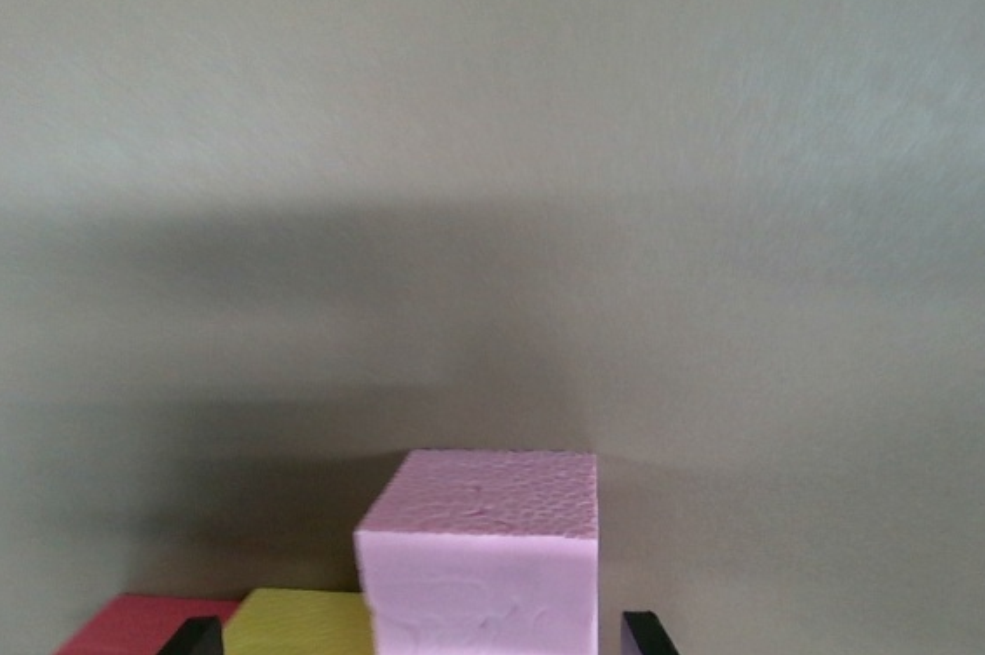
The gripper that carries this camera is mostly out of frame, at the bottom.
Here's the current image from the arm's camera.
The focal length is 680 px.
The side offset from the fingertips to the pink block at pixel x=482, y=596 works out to 0.6 inches right.
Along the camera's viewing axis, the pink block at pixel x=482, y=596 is 6.1 inches out.
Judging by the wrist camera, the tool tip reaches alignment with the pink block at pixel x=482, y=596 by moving up.
